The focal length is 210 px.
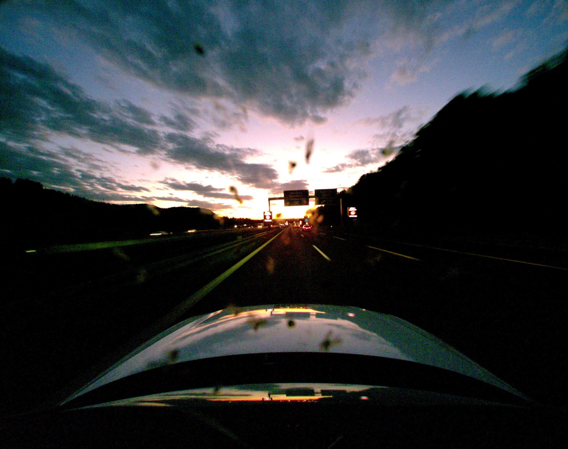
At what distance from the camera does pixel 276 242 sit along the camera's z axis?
18.4 metres

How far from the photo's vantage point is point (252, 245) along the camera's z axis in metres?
14.8

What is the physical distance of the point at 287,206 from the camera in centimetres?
4669

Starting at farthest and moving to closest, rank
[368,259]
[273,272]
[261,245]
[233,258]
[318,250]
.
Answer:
[261,245]
[318,250]
[233,258]
[368,259]
[273,272]

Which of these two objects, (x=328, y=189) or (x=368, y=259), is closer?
(x=368, y=259)

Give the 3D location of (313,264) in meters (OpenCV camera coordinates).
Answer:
(0.98, 1.56, 8.17)

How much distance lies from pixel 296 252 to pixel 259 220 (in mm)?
31774

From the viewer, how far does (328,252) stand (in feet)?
37.6

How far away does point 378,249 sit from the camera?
1259cm

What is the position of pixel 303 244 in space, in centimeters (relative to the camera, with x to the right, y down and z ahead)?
(119, 162, 1607)

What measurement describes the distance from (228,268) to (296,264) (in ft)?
8.28

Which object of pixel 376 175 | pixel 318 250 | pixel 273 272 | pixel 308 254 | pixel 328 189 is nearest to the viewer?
pixel 273 272

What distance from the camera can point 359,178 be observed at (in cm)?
5272

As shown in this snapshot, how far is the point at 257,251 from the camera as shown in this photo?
12254 millimetres

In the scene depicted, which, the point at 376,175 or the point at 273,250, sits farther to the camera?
the point at 376,175

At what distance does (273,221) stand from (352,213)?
16.1 m

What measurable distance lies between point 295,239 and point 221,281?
1743cm

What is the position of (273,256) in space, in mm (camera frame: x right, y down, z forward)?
(-714, 1595, 10287)

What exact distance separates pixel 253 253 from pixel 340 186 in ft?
126

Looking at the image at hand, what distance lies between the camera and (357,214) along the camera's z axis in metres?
42.3

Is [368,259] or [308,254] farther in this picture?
[308,254]

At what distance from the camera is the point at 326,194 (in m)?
46.5

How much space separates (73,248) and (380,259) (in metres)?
24.4
